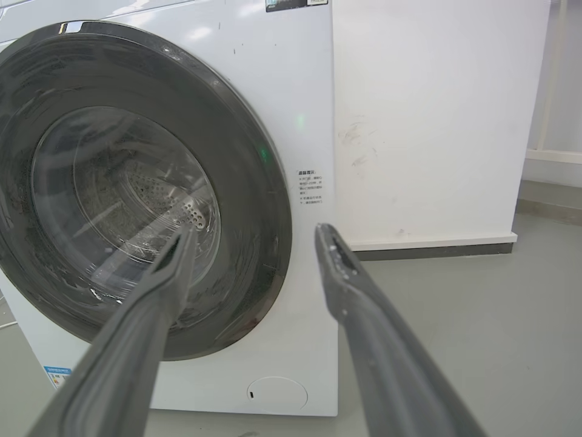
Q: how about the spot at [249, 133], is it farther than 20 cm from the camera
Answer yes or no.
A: yes
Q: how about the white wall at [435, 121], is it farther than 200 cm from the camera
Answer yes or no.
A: no
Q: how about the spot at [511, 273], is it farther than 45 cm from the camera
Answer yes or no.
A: yes
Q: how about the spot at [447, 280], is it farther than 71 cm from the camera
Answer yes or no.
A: yes
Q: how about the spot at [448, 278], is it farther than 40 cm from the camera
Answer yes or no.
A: yes
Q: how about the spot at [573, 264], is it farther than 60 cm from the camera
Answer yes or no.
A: yes
